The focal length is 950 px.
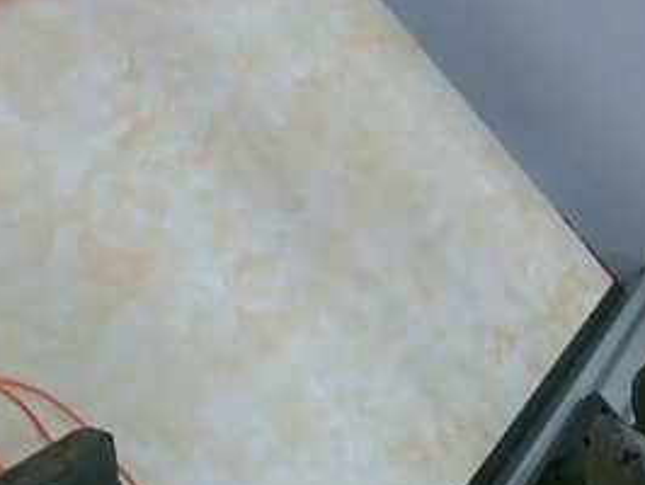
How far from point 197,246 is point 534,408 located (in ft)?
0.824

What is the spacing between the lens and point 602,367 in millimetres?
676

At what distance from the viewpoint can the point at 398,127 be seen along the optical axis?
687 mm

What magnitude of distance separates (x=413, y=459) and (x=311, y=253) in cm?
13.4

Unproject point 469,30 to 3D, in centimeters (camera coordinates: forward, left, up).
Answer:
(82.5, -12.6, 18.0)

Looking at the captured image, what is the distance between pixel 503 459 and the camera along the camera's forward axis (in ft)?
1.844

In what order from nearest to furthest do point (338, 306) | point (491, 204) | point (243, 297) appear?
point (243, 297) < point (338, 306) < point (491, 204)

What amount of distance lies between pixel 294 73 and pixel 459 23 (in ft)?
0.781

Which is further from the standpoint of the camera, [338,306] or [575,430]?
[575,430]

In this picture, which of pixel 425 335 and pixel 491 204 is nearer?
pixel 425 335

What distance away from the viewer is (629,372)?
69.4 cm

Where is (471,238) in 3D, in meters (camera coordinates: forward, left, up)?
(0.668, -0.105, 0.002)

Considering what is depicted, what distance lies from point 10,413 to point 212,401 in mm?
100

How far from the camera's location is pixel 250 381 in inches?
18.87

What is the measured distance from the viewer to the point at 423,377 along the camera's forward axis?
0.559 metres

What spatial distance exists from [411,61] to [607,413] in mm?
308

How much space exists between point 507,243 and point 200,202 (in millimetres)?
264

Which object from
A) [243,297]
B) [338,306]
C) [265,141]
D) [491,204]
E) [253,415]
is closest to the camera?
[253,415]

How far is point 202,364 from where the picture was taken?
1.532ft

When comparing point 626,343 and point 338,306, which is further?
point 626,343

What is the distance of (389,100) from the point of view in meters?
0.700

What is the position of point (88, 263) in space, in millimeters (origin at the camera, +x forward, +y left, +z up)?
(460, 112, -11)

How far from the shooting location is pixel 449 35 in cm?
83.6
